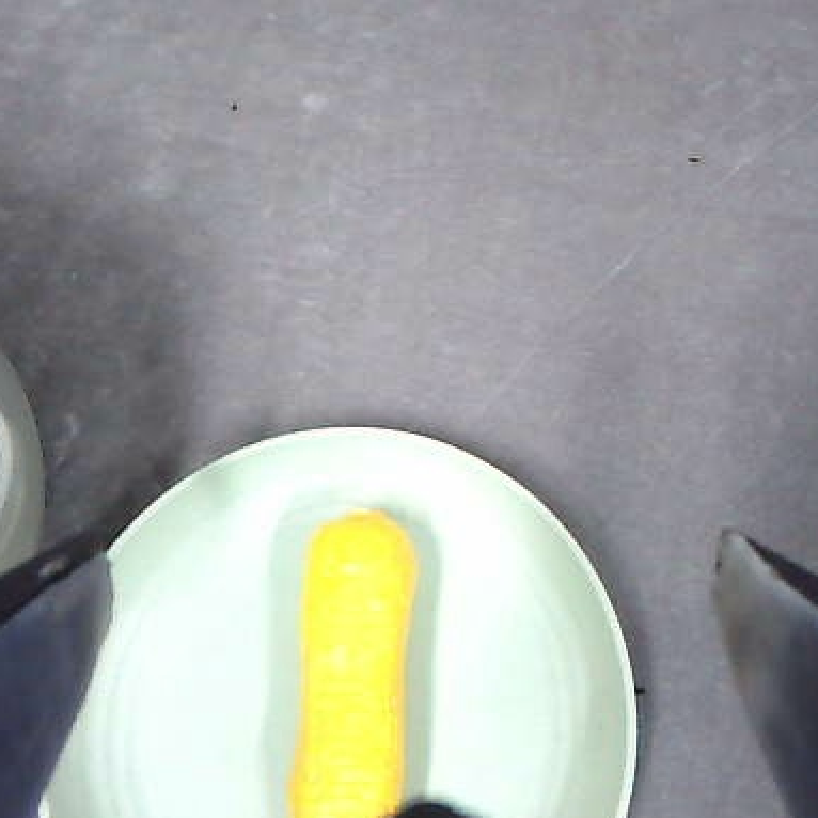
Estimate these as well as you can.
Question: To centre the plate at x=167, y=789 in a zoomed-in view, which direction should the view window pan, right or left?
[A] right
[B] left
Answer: B

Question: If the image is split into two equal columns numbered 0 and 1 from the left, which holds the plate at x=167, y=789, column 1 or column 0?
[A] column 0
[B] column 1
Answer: A

